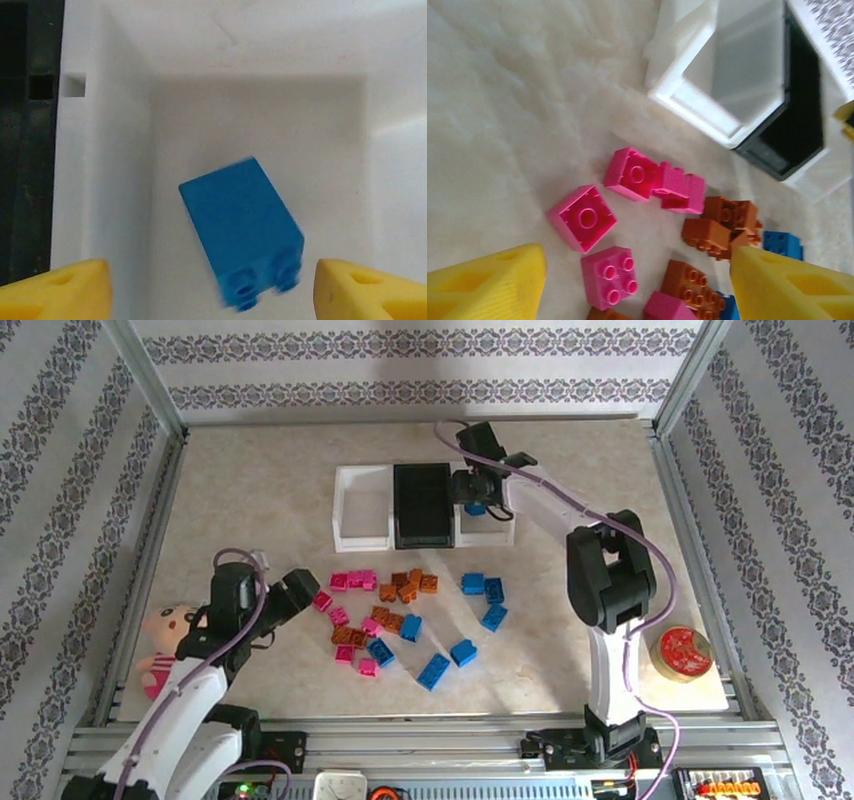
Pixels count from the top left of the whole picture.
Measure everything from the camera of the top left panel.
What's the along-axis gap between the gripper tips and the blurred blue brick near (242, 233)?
3.6 cm ahead.
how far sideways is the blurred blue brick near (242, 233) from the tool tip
Something like 1.0 cm right.
